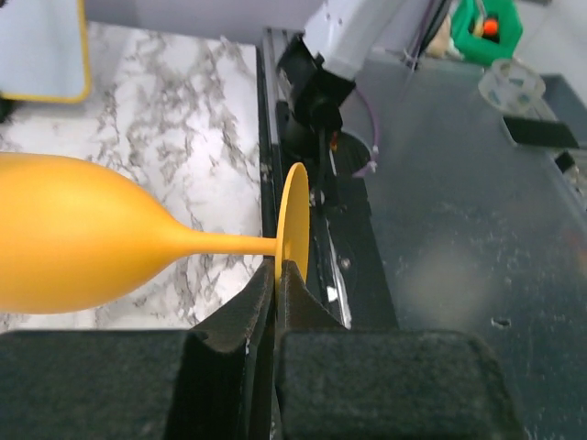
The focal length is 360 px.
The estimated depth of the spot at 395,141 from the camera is 22.5 inches.
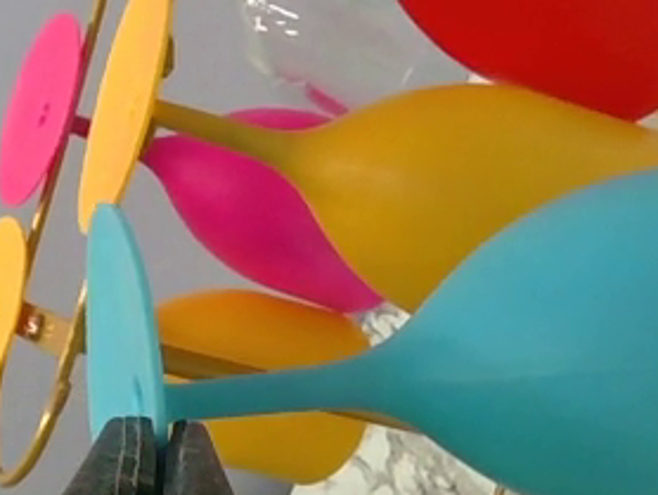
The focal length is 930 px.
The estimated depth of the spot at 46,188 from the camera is 13.3 inches.
